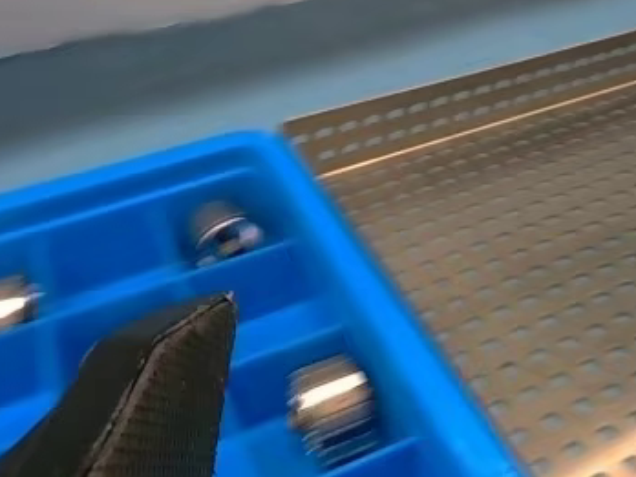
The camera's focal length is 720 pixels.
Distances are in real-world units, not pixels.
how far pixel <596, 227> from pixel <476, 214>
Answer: 6.2 cm
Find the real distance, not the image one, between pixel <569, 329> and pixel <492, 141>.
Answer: 16.0 cm
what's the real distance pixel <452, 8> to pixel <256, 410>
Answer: 42.9 cm
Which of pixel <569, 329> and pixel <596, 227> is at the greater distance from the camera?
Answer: pixel <596, 227>
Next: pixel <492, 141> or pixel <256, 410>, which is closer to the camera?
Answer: pixel <256, 410>
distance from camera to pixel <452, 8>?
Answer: 58.8 cm
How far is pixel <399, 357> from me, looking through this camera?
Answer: 23.1 cm
